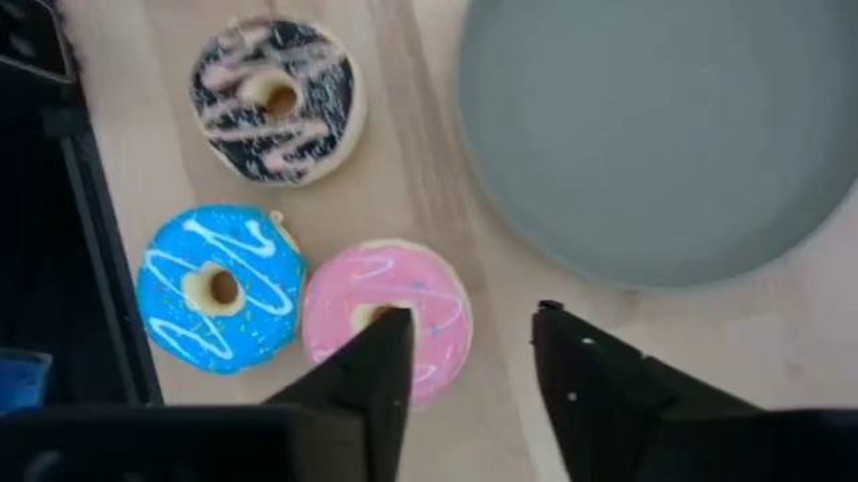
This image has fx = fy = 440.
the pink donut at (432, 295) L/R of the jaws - left
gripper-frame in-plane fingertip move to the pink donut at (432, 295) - 10 millimeters left / 32 millimeters down
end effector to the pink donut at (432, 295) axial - 73 millimeters
